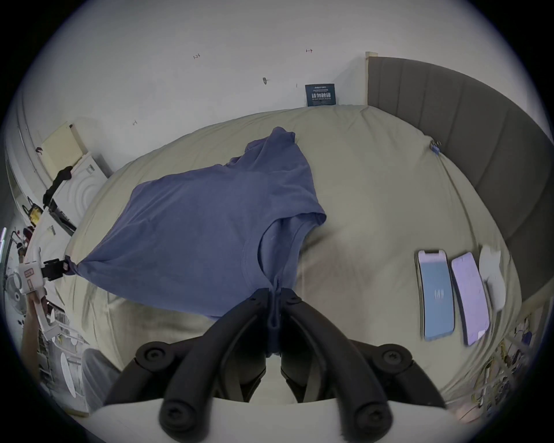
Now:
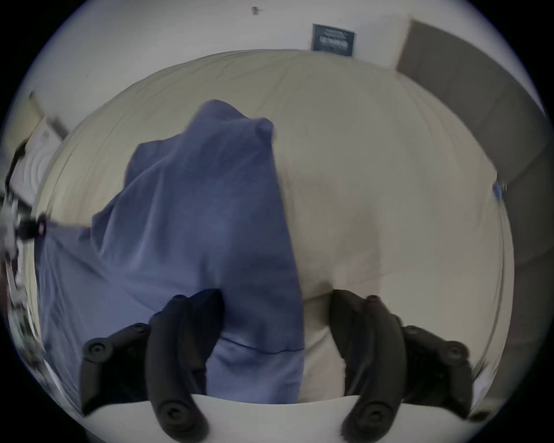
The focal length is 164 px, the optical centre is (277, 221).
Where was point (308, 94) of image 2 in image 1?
[306, 138]
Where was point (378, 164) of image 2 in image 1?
[338, 157]
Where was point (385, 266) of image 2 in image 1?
[343, 184]
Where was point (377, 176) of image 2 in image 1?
[337, 161]
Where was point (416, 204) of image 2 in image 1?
[357, 166]
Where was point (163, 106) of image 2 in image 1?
[232, 149]
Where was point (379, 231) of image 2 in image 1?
[339, 175]
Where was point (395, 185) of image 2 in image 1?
[345, 162]
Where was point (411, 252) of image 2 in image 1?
[356, 179]
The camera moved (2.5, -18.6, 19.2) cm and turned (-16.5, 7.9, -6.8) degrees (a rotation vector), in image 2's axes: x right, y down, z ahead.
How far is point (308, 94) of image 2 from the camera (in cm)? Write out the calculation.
Match in image 1: (306, 138)
Lens distortion: too large to triangulate
Estimated depth ≈ 18.0 cm
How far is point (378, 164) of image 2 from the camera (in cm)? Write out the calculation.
Match in image 1: (338, 157)
Lens distortion: too large to triangulate
Estimated depth ≈ 13.5 cm
